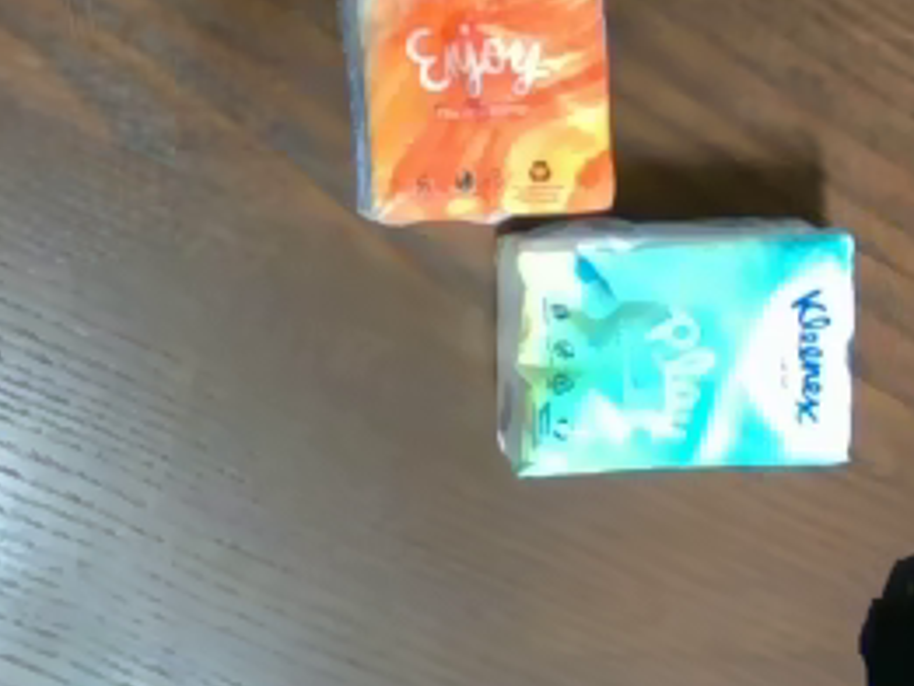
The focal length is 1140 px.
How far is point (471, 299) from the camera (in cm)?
26.5
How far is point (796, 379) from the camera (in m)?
0.239
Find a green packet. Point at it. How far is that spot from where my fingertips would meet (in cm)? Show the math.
Where the fingertips would meet: pixel (284, 626), depth ≈ 9.5 cm
Green packet: pixel (674, 323), depth ≈ 23.7 cm
Forward = object depth − fingertip depth = 23.7 − 9.5 = 14.2 cm
Right of the fingertips ≈ 8.0 cm
Down from the fingertips ≈ -1.3 cm
Distance = √(forward² + right² + down²) = √(14.2² + 8.0² + (-1.3)²) = 16.4 cm
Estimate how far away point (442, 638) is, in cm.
27.3
